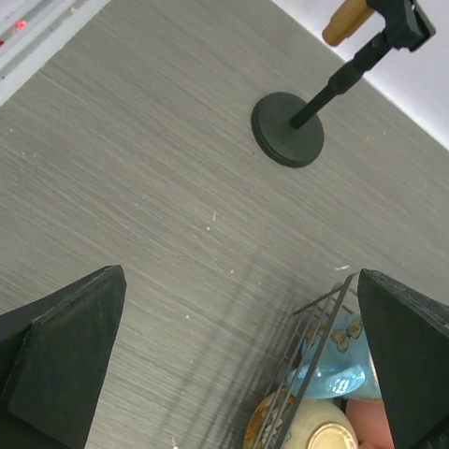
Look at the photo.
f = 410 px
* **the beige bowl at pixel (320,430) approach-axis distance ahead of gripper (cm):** 0.8
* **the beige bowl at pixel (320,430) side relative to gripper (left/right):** right
